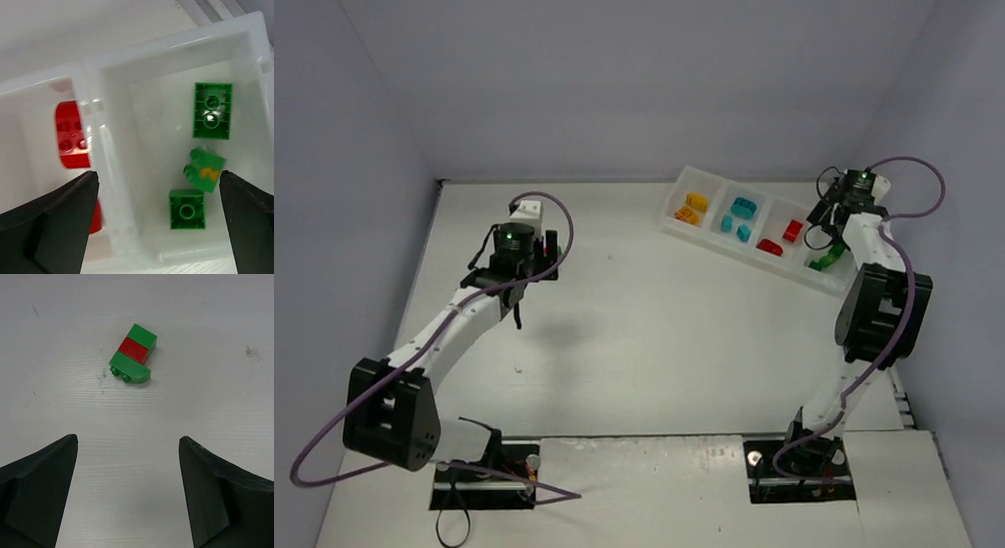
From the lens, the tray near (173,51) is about 6.6 inches away.
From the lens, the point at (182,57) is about 7.3 inches away.
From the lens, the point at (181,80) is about 9.4 inches away.
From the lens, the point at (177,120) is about 9.6 inches away.
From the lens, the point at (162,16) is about 9.6 inches away.
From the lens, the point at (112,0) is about 10.0 inches away.
